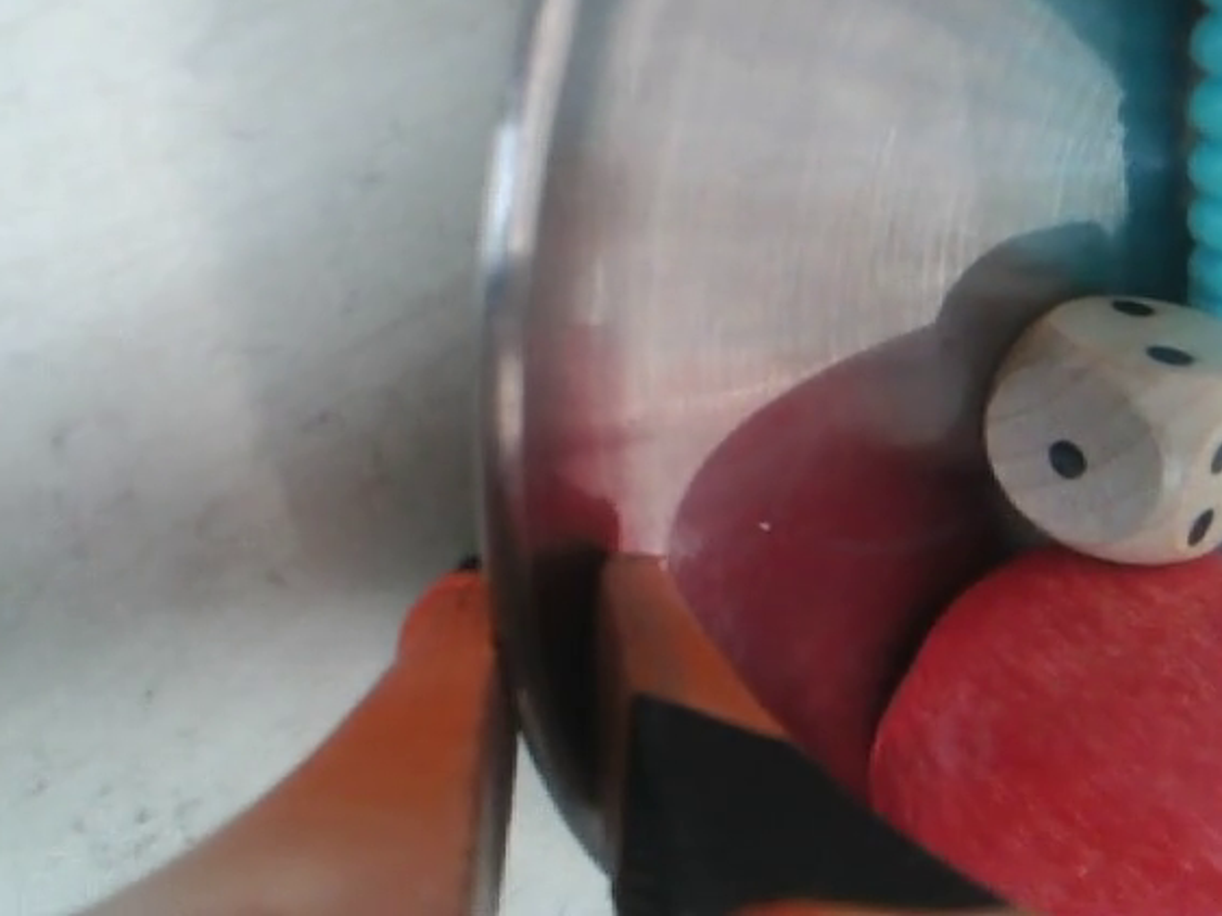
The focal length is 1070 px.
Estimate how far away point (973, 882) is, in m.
0.063
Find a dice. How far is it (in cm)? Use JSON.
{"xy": [1123, 428], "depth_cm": 14.1}
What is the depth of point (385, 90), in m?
0.107
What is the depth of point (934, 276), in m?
0.150
